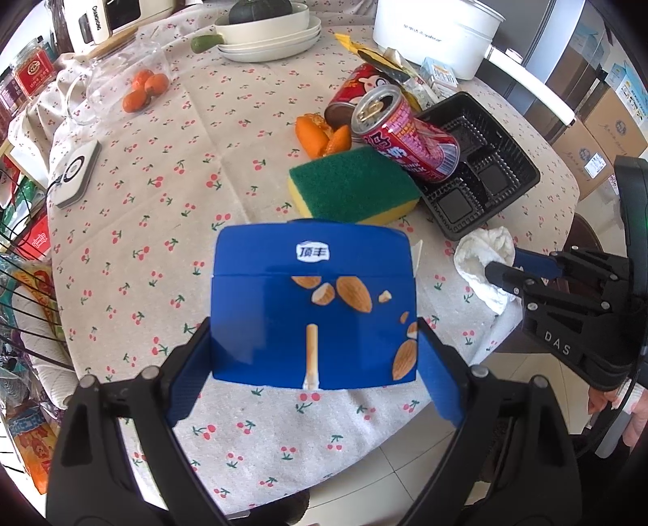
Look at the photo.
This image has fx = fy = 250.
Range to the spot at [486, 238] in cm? 16 centimetres
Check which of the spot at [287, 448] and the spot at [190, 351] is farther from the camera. the spot at [287, 448]
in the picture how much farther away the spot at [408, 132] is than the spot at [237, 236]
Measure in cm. 4 centimetres
